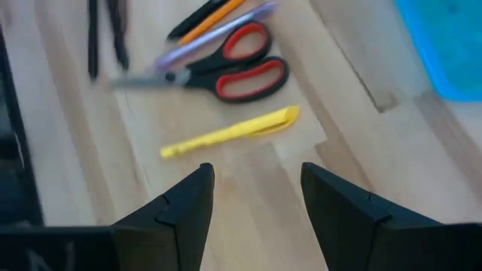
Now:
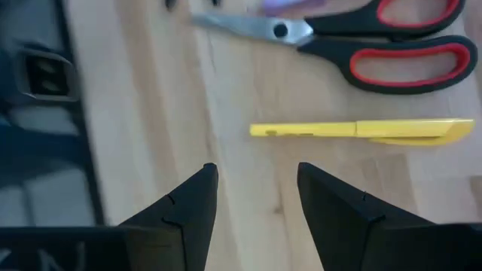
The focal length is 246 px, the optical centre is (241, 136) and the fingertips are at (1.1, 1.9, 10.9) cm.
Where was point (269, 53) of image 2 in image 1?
[167, 94]
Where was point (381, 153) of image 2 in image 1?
[255, 146]
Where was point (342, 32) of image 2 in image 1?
[207, 69]
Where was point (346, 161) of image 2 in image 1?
[234, 158]
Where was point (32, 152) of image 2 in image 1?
out of view
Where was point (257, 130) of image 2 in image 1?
[166, 151]
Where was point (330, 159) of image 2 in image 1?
[223, 160]
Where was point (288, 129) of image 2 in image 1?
[187, 145]
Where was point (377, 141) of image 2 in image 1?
[249, 137]
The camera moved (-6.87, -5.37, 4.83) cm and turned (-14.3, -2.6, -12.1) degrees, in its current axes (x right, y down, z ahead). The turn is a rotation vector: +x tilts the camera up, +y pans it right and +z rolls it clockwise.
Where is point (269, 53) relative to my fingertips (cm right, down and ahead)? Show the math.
In image 1: (167, 94)
Lens distortion: small
Corrected for the turn = (167, 94) rotated by (14.3, 2.6, 12.1) degrees = (191, 13)
Shift in x = 191 - 269 = -78 px
Pixels from centre = 191 - 241 = -50 px
Depth = (focal length * move right - pixels from centre * move ahead) / shift = (246 * (-6.87) - (-50) * 4.83) / (-78) = (-1690.02 - (-241.5)) / (-78) = -1448.52 / (-78) = 18.6 cm
Right of the camera = (x - centre x) * depth / focal length = (269 - 241) * 18.6 / 246 = 2.1 cm
Down from the camera = (y - centre y) * depth / focal length = (53 - 136) * 18.6 / 246 = -6.3 cm
From the fingertips = (right, down, depth) - fingertips = (2.1, -6.3, 18.6) - (1.1, 1.9, 10.9) = (1.0, -8.2, 7.7) cm
Would the fingertips close on that exact spot? no
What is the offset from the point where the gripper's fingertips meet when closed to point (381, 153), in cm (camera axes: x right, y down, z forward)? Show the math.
In image 1: (255, 146)
Lens distortion: small
Corrected for the turn = (255, 146) rotated by (14.3, 2.6, 12.1) degrees = (271, 88)
Shift in x = 271 - 381 = -110 px
Pixels from centre = 271 - 241 = 30 px
Depth = (focal length * move right - pixels from centre * move ahead) / shift = (246 * (-6.87) - 30 * 4.83) / (-110) = (-1690.02 - 144.9) / (-110) = -1834.92 / (-110) = 16.7 cm
Right of the camera = (x - centre x) * depth / focal length = (381 - 241) * 16.7 / 246 = 9.5 cm
Down from the camera = (y - centre y) * depth / focal length = (153 - 136) * 16.7 / 246 = 1.2 cm
From the fingertips = (right, down, depth) - fingertips = (9.5, 1.2, 16.7) - (1.1, 1.9, 10.9) = (8.4, -0.7, 5.8) cm
Would the fingertips close on that exact spot? no
